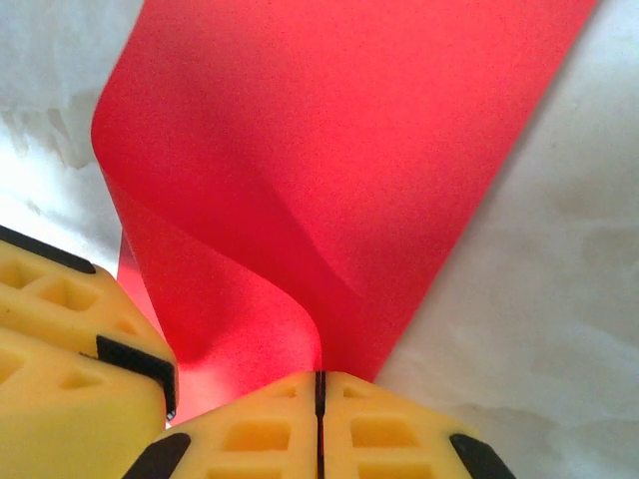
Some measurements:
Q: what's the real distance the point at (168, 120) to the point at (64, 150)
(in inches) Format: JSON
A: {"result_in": 2.4}
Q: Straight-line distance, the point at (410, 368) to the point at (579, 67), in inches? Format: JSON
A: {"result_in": 2.6}
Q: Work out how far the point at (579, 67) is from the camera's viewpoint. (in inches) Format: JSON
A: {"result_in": 2.4}
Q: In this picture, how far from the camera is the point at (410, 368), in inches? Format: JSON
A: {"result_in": 3.6}
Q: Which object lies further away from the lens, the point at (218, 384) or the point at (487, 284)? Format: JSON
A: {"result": "point at (218, 384)"}
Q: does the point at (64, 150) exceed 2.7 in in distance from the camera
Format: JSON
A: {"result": true}
